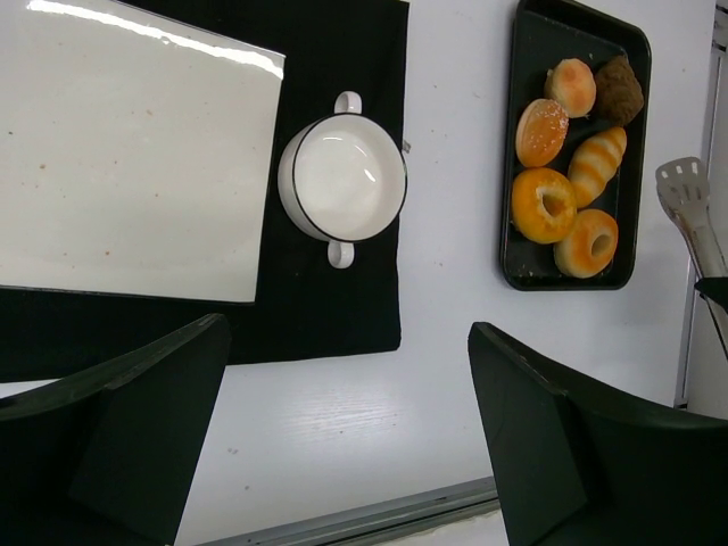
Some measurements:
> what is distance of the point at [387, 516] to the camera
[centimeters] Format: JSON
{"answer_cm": 48.9}
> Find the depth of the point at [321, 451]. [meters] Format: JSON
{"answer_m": 0.446}
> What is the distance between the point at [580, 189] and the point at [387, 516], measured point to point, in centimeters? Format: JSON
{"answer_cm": 44.8}
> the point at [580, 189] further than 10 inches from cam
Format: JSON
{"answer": true}
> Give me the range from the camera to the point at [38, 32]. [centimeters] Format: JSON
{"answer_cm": 30.4}
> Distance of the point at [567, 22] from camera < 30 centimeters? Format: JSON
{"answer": false}
